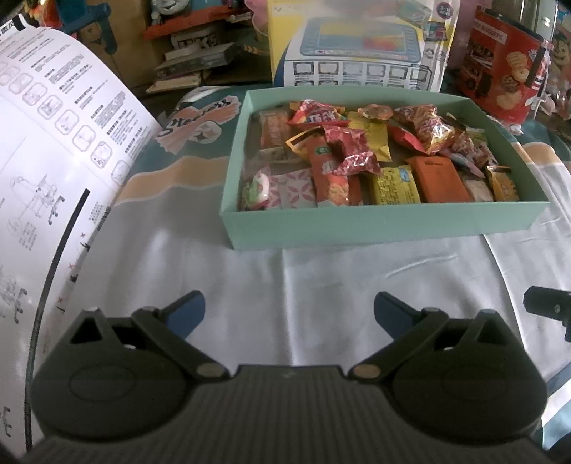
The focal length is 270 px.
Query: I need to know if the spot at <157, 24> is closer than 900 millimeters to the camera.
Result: yes
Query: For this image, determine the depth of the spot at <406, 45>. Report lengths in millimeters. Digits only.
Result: 327
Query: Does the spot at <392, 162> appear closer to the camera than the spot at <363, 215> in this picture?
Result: no
